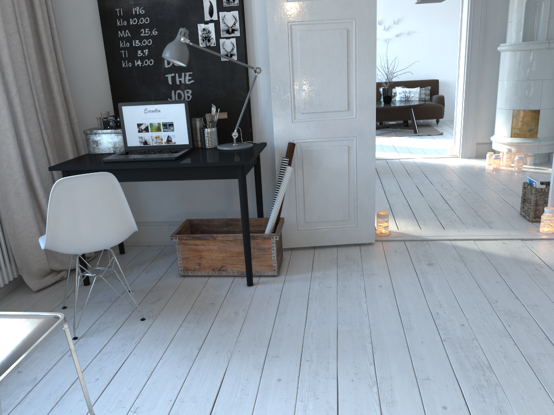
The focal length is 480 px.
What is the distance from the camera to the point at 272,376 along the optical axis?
2.00 metres

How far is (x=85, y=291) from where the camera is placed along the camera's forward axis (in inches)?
114

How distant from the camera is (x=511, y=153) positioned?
17.8 feet

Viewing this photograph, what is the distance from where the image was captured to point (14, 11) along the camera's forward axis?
108 inches

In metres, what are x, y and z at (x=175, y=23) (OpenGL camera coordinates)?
(-0.65, 1.24, -3.09)

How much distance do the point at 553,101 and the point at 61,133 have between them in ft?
16.3

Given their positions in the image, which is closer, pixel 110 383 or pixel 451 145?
pixel 110 383

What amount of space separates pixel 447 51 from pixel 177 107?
26.3ft

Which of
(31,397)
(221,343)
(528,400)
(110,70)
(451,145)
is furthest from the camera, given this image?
(451,145)

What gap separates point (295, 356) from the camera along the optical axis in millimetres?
2128

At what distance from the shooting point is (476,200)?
14.0ft

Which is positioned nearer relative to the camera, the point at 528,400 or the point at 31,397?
the point at 528,400

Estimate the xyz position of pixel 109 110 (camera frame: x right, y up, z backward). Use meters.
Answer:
(-1.18, 0.74, -3.37)

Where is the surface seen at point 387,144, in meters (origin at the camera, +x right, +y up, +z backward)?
(1.70, 1.11, -7.39)

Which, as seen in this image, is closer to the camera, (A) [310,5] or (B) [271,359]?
(B) [271,359]

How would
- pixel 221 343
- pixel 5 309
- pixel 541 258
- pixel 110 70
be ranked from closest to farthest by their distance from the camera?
pixel 221 343 → pixel 5 309 → pixel 541 258 → pixel 110 70

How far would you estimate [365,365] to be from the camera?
6.69 feet

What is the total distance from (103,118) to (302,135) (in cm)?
130

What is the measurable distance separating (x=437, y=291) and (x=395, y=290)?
224 mm

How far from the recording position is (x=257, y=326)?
2.39 metres

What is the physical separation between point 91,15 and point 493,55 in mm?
4627

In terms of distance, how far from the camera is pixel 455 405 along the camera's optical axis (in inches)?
69.9

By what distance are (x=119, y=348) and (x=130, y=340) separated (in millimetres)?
73
